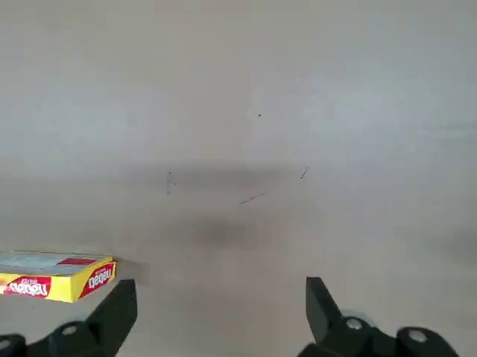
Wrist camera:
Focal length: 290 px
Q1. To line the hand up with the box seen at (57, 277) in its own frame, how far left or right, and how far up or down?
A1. left: 23.5 cm; down: 10.1 cm

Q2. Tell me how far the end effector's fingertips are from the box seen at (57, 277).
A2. roughly 33.4 cm

